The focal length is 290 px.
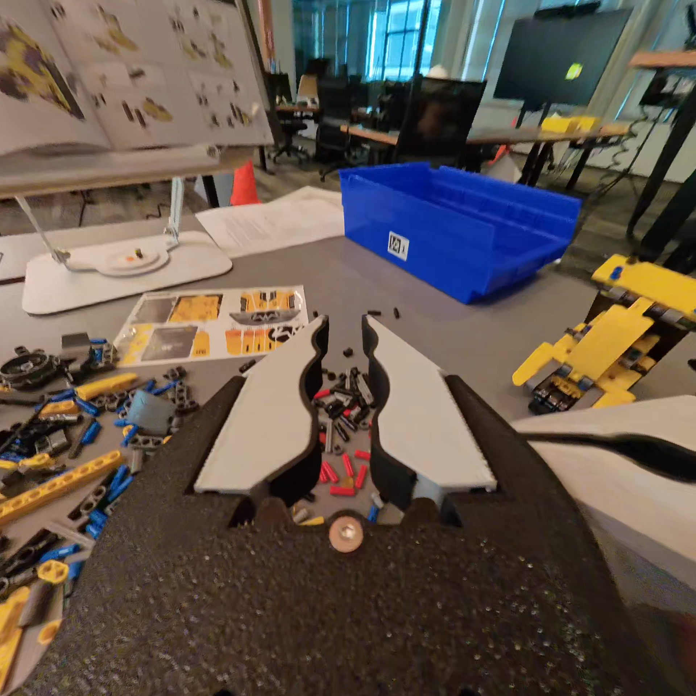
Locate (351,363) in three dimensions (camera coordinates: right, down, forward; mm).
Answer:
(4, 15, 285)

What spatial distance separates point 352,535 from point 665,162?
5.291ft

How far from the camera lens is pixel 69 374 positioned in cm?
24.5

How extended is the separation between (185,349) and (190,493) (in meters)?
0.258

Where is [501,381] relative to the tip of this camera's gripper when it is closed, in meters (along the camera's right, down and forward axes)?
(0.146, 0.046, 0.125)

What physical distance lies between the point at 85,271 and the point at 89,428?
27.3cm

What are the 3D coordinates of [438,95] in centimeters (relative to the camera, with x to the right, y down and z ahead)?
(49.8, -139.3, 160.9)

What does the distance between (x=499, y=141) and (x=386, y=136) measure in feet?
3.552

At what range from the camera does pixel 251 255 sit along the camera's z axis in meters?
0.449

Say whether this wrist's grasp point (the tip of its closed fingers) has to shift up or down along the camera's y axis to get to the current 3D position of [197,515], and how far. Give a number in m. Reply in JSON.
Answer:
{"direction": "down", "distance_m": 0.048}

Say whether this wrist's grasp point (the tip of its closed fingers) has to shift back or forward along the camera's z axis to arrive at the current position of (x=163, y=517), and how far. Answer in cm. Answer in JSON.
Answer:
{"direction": "back", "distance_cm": 9.5}

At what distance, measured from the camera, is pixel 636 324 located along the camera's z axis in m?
0.195

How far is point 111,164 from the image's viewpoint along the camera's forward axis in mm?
263

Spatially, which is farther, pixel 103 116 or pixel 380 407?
pixel 103 116

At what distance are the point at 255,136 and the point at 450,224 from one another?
0.851 ft

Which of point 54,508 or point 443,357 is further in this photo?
point 443,357

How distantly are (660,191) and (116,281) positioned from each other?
21.005 ft

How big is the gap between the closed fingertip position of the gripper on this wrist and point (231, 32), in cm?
39.3

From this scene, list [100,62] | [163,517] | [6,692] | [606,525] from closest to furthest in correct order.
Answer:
1. [163,517]
2. [606,525]
3. [6,692]
4. [100,62]

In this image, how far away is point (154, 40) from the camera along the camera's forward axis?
268 mm

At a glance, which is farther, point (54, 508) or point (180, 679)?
point (54, 508)

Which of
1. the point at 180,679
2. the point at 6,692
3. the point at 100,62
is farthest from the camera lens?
the point at 100,62

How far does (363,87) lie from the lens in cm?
389.4

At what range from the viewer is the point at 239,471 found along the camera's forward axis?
0.066m

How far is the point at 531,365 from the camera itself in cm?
25.0

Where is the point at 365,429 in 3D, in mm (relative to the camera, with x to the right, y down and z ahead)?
(14, 64, 229)

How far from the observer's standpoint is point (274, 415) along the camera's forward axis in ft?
0.264
